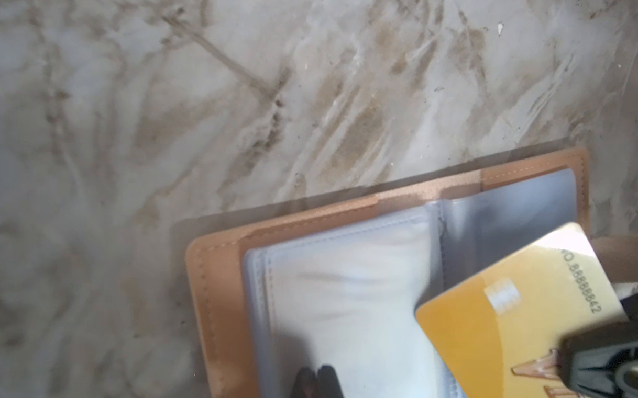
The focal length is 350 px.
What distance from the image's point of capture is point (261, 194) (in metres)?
0.099

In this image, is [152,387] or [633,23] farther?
[633,23]

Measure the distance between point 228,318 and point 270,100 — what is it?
2.26 inches

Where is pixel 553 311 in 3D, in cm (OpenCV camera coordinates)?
(7.4, 3.3, 11.3)

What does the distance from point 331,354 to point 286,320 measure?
0.019 meters

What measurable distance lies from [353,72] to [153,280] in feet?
0.258

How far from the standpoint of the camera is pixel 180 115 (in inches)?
3.50

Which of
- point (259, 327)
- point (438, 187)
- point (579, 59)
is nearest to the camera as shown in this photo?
point (259, 327)

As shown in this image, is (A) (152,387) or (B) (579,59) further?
(B) (579,59)

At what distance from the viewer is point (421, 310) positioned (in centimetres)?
12.0

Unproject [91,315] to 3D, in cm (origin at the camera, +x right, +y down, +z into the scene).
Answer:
(-5.5, 2.6, 8.6)

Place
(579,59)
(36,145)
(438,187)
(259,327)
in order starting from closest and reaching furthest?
(36,145) → (259,327) → (438,187) → (579,59)

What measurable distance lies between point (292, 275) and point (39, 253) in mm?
62

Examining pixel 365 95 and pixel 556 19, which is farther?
pixel 556 19

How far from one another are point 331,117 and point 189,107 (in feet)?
0.133

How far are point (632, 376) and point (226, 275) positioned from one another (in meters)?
0.125

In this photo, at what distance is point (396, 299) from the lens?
11.9 cm

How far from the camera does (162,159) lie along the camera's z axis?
8.8 cm

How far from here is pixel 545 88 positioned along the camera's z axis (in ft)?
0.467

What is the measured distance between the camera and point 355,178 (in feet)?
0.364

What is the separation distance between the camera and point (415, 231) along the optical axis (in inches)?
4.73

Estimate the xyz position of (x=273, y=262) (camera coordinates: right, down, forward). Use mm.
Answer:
(-13, 17, 101)

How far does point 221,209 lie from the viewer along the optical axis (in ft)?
0.313
